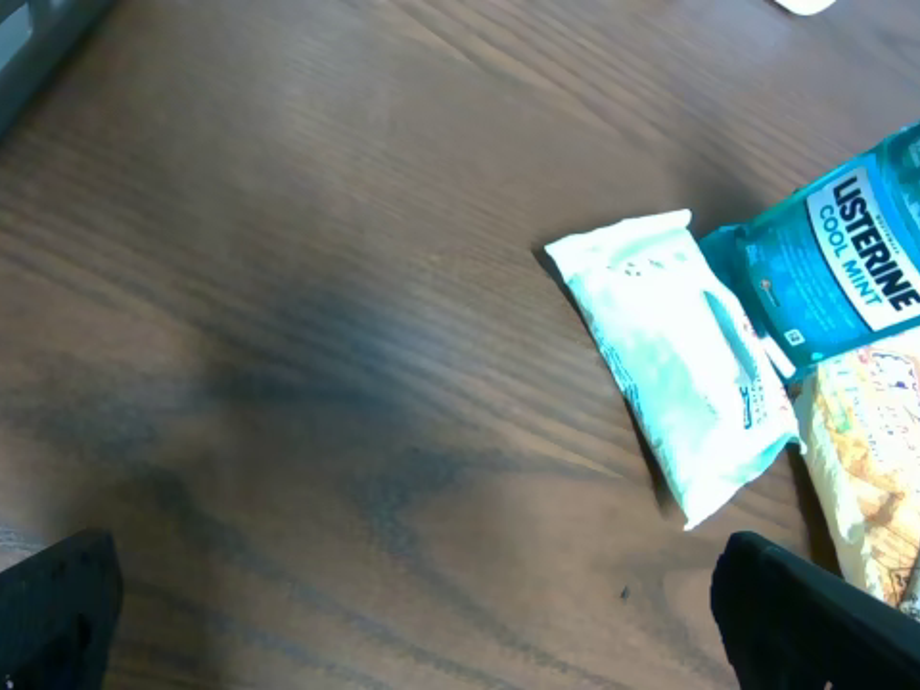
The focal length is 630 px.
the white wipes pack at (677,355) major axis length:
11.6cm
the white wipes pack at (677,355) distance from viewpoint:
23.6cm
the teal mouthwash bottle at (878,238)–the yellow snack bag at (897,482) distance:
11.2cm
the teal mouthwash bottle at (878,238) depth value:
22.3cm
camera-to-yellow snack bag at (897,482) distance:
26.3cm
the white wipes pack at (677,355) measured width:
5.7cm
